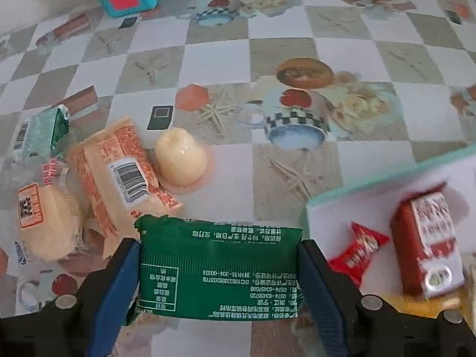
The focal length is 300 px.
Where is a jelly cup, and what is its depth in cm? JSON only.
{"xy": [181, 160], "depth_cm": 20.1}
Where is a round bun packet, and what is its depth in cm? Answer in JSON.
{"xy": [48, 225], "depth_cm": 18.2}
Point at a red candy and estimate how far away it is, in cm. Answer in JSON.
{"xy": [360, 249], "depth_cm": 16.3}
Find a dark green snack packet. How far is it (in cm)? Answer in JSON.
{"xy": [217, 271], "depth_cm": 11.0}
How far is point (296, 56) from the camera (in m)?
0.263
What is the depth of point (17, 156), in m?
0.233
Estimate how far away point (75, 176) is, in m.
0.219
